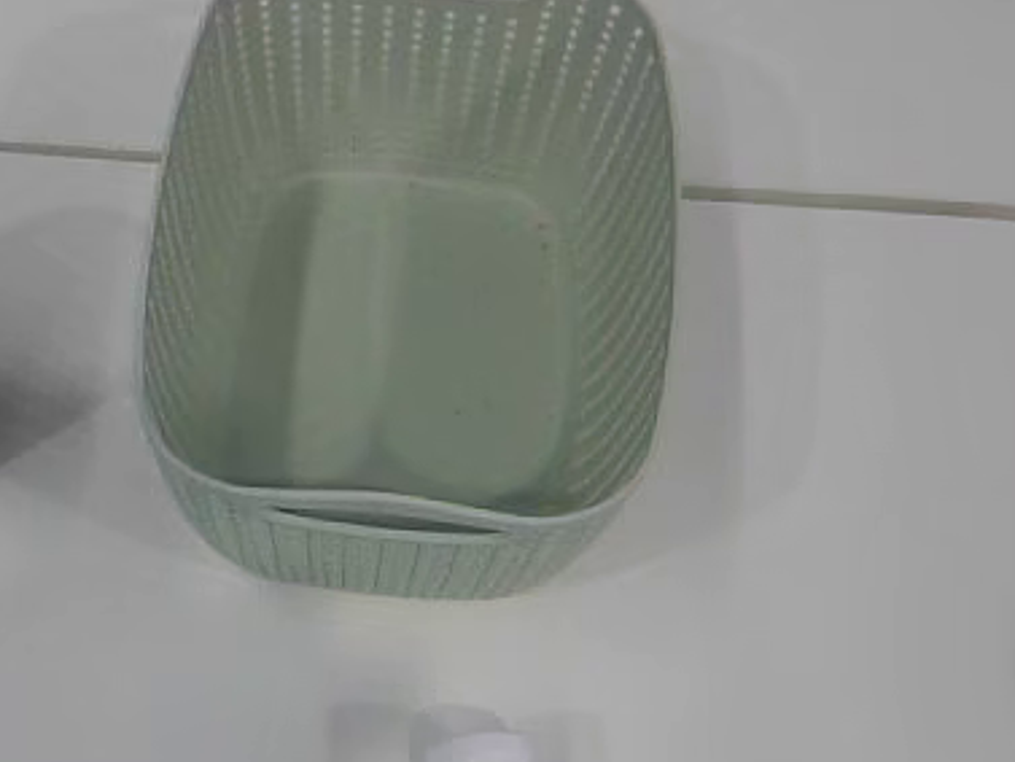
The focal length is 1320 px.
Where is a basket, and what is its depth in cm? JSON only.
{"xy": [415, 246], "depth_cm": 50.0}
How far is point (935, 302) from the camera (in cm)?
49.5
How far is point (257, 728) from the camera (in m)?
0.427
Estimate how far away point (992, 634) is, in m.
0.443
